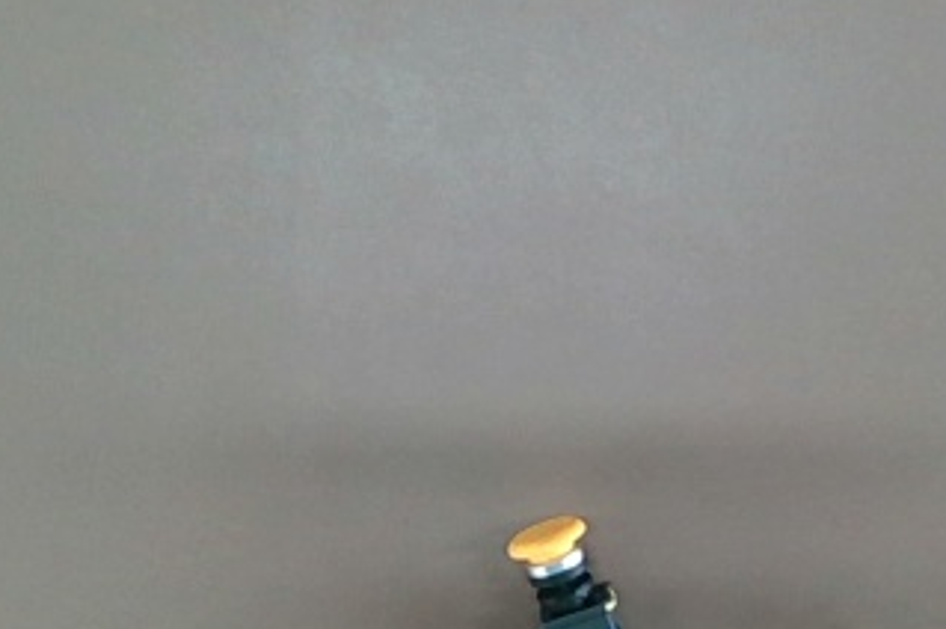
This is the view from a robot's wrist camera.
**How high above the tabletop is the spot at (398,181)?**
0 cm

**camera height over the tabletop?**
55 cm

